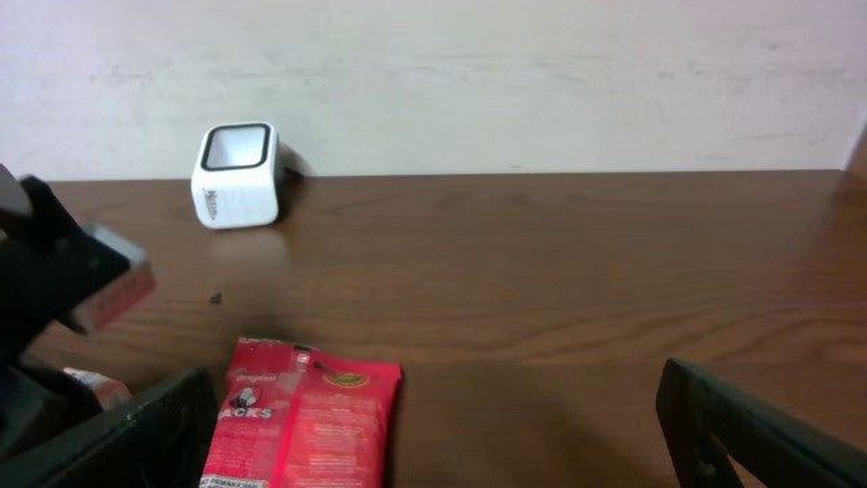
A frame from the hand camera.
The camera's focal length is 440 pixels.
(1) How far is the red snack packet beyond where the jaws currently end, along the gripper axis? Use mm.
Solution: 110 mm.
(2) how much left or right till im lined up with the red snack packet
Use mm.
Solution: 69 mm to the left.
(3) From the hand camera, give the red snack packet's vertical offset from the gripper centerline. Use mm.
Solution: 115 mm down.
